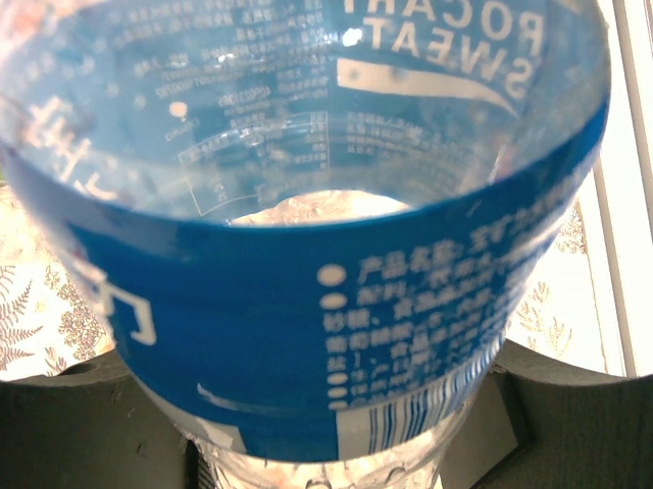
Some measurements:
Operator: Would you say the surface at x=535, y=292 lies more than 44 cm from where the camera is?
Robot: No
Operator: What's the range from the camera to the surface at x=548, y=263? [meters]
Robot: 0.282 m
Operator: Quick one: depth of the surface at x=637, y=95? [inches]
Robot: 10.6 in
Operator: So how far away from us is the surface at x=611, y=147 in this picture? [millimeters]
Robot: 273 mm
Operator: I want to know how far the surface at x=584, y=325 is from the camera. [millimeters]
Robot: 281 mm
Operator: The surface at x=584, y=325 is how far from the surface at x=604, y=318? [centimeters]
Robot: 1.4 cm
